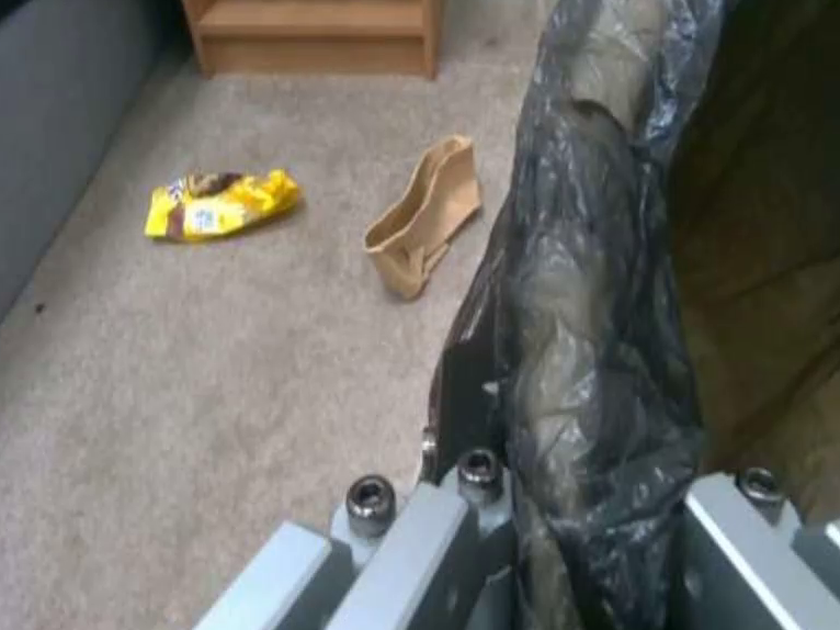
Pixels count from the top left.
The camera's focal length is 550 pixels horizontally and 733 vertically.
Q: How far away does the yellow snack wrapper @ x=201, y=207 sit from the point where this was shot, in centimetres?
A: 66.3 centimetres
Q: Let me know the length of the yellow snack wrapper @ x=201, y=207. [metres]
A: 0.183 metres
